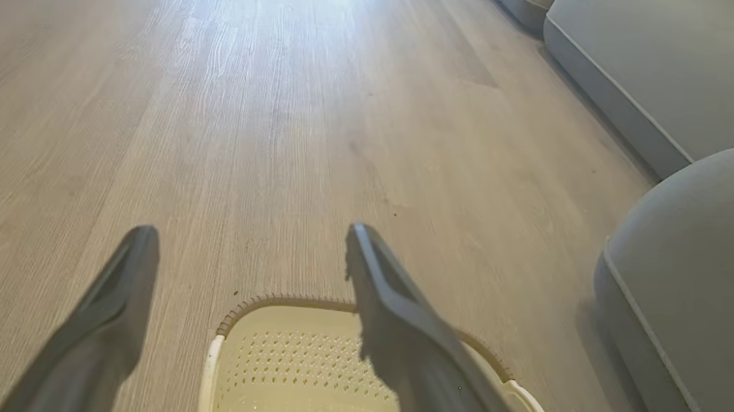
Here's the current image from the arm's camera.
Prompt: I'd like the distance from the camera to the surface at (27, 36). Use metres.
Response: ~0.904 m.

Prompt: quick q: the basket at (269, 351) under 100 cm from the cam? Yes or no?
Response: Yes.

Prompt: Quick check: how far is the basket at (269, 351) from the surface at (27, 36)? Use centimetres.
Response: ~93.0 cm.

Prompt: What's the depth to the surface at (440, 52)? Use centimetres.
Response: ~155.8 cm.

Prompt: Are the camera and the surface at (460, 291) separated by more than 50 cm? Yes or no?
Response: Yes.

